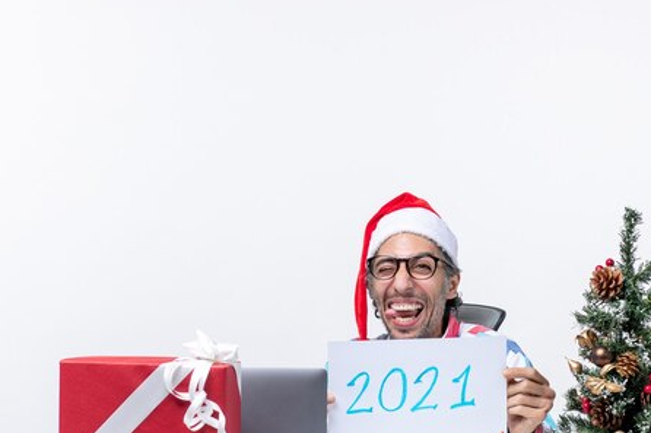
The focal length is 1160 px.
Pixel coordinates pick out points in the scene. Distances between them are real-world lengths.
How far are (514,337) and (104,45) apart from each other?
1.70 meters

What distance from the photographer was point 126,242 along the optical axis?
390 centimetres

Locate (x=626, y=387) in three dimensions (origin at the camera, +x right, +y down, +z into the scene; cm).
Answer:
(43, 25, 166)

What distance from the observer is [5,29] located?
4027 millimetres

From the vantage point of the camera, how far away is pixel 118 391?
4.69ft

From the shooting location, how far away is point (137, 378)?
4.67ft

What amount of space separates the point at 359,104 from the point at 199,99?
1.78 ft

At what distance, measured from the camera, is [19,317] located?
12.9 ft

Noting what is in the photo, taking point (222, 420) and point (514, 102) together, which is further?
point (514, 102)

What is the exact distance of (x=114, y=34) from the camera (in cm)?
396

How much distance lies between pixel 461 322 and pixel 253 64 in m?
1.66

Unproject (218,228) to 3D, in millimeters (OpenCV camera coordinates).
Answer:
(-358, 39, 3858)

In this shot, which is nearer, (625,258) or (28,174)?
(625,258)

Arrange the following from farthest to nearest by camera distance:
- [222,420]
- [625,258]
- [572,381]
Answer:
1. [572,381]
2. [625,258]
3. [222,420]

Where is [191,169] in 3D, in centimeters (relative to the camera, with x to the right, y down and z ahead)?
(-45, -16, 390)

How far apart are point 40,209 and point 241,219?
71 centimetres

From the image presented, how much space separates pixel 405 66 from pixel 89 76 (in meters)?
1.08

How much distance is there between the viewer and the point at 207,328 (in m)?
3.84

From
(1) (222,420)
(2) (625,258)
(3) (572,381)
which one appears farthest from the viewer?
(3) (572,381)

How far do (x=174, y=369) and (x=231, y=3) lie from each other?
268cm

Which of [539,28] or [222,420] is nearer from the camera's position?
[222,420]

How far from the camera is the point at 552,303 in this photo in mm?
3724

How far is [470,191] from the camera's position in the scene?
3.77 m
